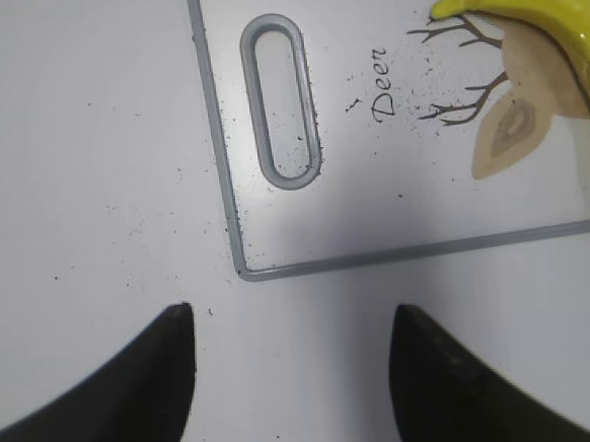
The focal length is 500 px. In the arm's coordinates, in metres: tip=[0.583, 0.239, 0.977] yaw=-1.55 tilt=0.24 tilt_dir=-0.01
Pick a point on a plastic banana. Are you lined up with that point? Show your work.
Plastic banana: pixel (567, 9)
Going straight down, the gripper lands at: (285, 223)
Gap right in the image ≈ 0.152 m
Gap up in the image ≈ 0.123 m
Image right, in the arm's axes = (cos(yaw), sin(yaw)) = (cos(-1.55), sin(-1.55)) = (0.021, -1.000)
Image up, in the arm's axes = (-sin(yaw), cos(yaw)) = (1.000, 0.021)
Move = gap right * image right + gap up * image up = 0.152 * (0.021, -1.000) + 0.123 * (1.000, 0.021) = (0.126, -0.149) m
New position = tip + move = (0.583, 0.239) + (0.126, -0.149) = (0.709, 0.090) m
Length of the move = sqrt(0.126^2 + (-0.149)^2) = 0.195 m
Lined up (within 0.02 m)? 0.195 >= 0.02, so no
